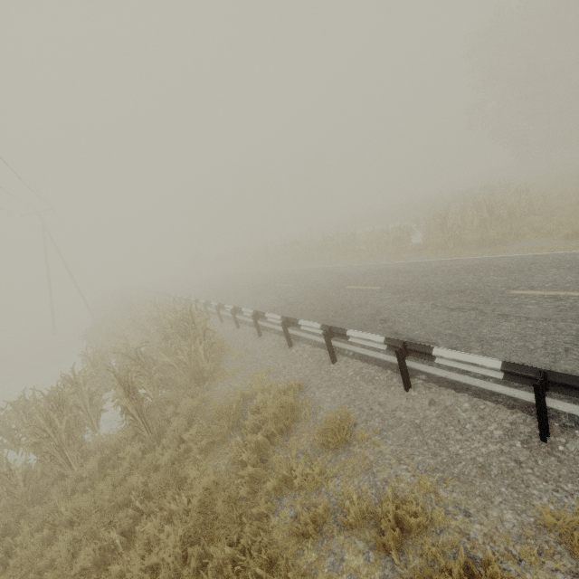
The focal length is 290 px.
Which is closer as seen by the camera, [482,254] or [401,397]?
[401,397]

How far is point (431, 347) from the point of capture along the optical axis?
196 inches

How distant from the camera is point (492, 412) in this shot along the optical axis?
4.37 m

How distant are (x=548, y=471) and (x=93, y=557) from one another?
6.08 metres

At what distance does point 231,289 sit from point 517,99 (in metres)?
33.7

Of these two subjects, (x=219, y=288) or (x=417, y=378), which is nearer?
(x=417, y=378)

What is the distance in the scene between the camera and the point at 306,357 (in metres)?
7.90

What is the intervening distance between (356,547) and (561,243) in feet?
39.5

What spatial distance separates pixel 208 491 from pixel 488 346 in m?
5.57

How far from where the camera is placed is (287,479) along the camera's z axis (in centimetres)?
433

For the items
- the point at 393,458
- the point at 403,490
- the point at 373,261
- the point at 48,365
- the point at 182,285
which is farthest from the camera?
the point at 182,285

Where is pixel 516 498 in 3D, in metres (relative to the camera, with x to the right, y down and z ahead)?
(2.54, 2.33, 3.24)

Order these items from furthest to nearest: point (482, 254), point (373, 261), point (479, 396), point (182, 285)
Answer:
point (182, 285), point (373, 261), point (482, 254), point (479, 396)

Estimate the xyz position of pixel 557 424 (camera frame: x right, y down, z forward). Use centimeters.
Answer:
(356, 179, 384)

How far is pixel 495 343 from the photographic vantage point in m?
5.61

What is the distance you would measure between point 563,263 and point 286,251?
19.4 metres

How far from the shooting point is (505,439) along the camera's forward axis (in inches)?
155

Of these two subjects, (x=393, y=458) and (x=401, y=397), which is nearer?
(x=393, y=458)

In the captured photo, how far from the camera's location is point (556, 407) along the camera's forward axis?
3.98 metres

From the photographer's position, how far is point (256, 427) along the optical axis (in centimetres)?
570

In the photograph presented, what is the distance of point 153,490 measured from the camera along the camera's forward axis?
468 centimetres

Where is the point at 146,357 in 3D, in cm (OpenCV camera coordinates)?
(-430, 205, 868)
